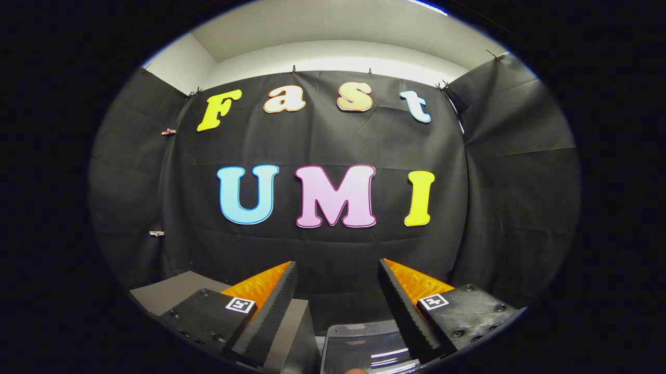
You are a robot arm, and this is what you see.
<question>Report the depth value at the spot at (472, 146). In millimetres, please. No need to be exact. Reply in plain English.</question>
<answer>721 millimetres or so.</answer>
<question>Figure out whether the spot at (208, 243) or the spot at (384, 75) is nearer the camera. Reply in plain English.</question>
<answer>It looks like the spot at (208, 243) is nearer.</answer>
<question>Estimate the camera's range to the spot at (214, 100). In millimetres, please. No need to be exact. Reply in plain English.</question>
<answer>The camera is 680 millimetres from the spot at (214, 100).</answer>
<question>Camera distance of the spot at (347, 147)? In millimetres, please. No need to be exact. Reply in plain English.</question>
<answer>695 millimetres or so.</answer>
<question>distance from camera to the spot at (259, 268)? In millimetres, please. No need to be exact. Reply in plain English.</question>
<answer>Approximately 622 millimetres.</answer>
